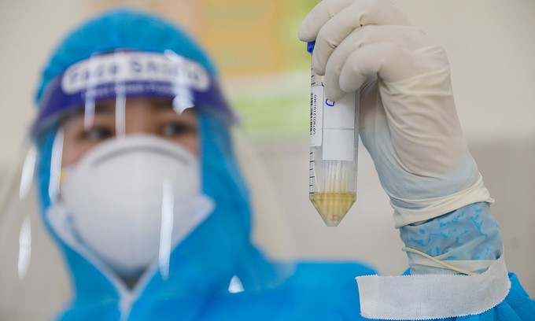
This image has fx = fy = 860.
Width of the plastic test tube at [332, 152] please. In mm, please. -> Maybe 29 millimeters.
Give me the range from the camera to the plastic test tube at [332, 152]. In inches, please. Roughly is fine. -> Somewhere near 21 inches.
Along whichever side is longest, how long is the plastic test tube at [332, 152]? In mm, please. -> About 115 millimeters.
